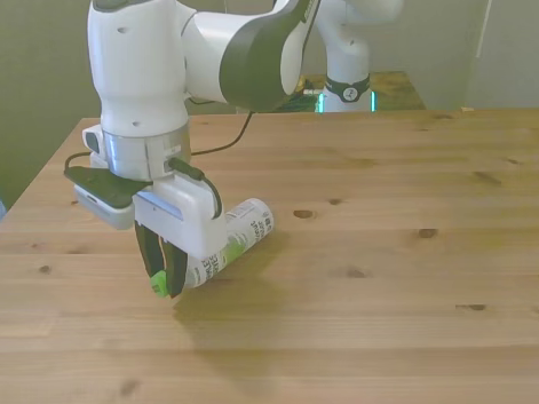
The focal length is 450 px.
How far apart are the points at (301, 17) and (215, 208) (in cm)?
22.9
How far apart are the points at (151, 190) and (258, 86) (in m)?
0.157
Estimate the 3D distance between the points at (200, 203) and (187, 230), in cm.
3.4
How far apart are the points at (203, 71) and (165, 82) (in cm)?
5.3
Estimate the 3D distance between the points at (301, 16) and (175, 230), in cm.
26.8
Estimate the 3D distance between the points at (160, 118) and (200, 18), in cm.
12.2
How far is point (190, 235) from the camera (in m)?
0.447
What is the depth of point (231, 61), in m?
0.445
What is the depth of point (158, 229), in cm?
48.9
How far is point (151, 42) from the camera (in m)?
0.402
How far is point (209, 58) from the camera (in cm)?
45.7
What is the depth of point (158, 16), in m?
0.404
